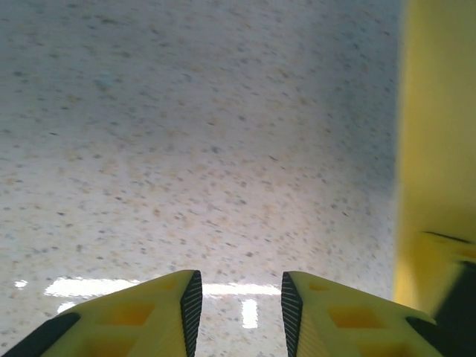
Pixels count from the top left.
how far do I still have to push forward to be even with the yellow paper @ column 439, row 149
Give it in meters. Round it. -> 0.06
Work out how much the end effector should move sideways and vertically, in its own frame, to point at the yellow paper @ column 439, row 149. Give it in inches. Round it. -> right: 4 / up: 1
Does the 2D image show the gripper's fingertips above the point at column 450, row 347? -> yes
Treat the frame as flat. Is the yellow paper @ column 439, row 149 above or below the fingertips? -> above
